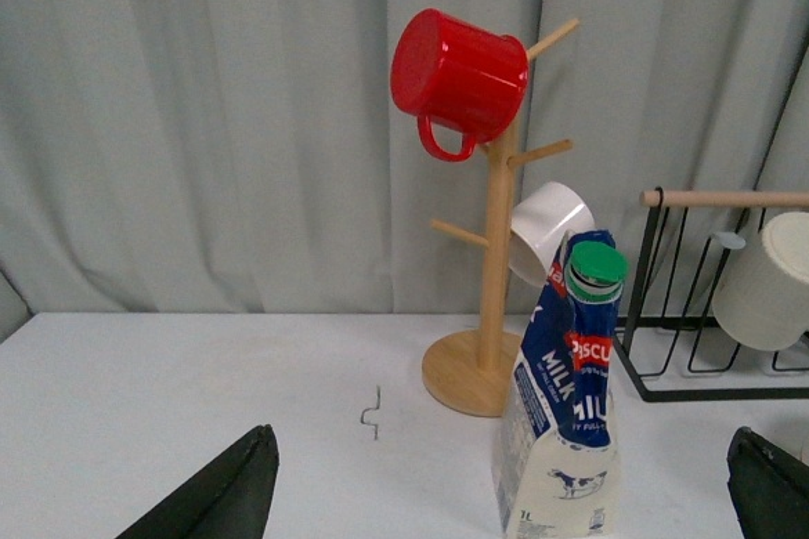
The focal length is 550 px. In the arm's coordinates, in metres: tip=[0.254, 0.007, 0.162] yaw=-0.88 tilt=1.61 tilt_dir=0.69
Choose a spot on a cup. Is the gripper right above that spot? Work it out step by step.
Cup: pixel (555, 210)
Going straight down, the gripper lands: below the image
Offset right in the image ≈ 0.091 m
Offset up in the image ≈ 0.370 m
Image right, in the arm's axes = (cos(yaw), sin(yaw)) = (cos(-0.88), sin(-0.88)) = (0.637, -0.771)
Image up, in the arm's axes = (-sin(yaw), cos(yaw)) = (0.771, 0.637)
Move = offset right * image right + offset up * image up = 0.091 * (0.637, -0.771) + 0.370 * (0.771, 0.637) = (0.343, 0.166) m
New position = tip + move = (0.254, 0.007) + (0.343, 0.166) = (0.597, 0.173) m
Distance to move = sqrt(0.343^2 + 0.166^2) = 0.381 m
Lined up (within 0.02 m)? 0.381 >= 0.02, so no
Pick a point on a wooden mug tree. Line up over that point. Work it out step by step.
Wooden mug tree: pixel (468, 365)
Going straight down, the gripper lands: below the image
Offset right in the image ≈ 0.026 m
Offset up in the image ≈ 0.364 m
Image right, in the arm's axes = (cos(yaw), sin(yaw)) = (cos(-0.88), sin(-0.88)) = (0.637, -0.771)
Image up, in the arm's axes = (-sin(yaw), cos(yaw)) = (0.771, 0.637)
Move = offset right * image right + offset up * image up = 0.026 * (0.637, -0.771) + 0.364 * (0.771, 0.637) = (0.297, 0.212) m
New position = tip + move = (0.254, 0.007) + (0.297, 0.212) = (0.551, 0.219) m
Distance to move = sqrt(0.297^2 + 0.212^2) = 0.365 m
Lined up before moving (within 0.02 m)? 0.365 >= 0.02, so no
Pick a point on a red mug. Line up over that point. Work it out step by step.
Red mug: pixel (459, 75)
Going straight down, the gripper lands: below the image
Offset right in the image ≈ 0.002 m
Offset up in the image ≈ 0.296 m
Image right, in the arm's axes = (cos(yaw), sin(yaw)) = (cos(-0.88), sin(-0.88)) = (0.637, -0.771)
Image up, in the arm's axes = (-sin(yaw), cos(yaw)) = (0.771, 0.637)
Move = offset right * image right + offset up * image up = 0.002 * (0.637, -0.771) + 0.296 * (0.771, 0.637) = (0.229, 0.187) m
New position = tip + move = (0.254, 0.007) + (0.229, 0.187) = (0.483, 0.194) m
Distance to move = sqrt(0.229^2 + 0.187^2) = 0.296 m
Lined up before moving (within 0.02 m)? 0.296 >= 0.02, so no
